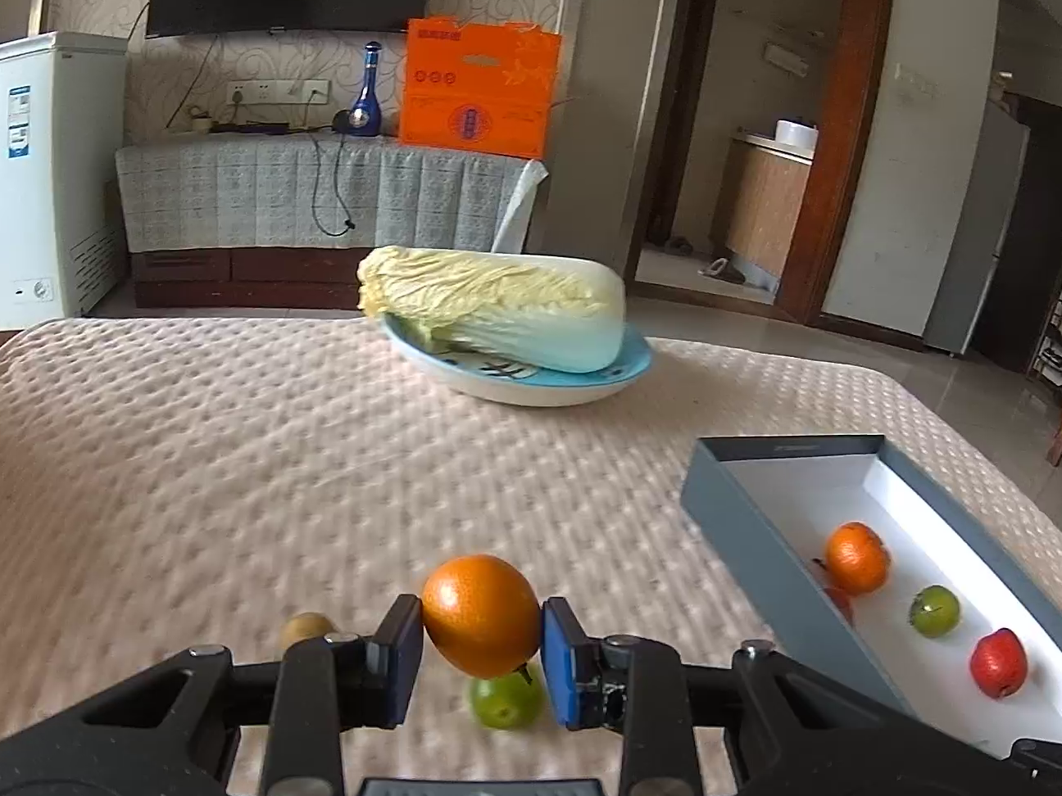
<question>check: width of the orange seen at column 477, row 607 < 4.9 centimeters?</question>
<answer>Yes.</answer>
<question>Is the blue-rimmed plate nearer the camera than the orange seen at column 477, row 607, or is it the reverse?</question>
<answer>orange</answer>
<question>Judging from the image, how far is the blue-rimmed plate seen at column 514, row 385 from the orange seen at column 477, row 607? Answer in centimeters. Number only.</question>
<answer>24.8</answer>
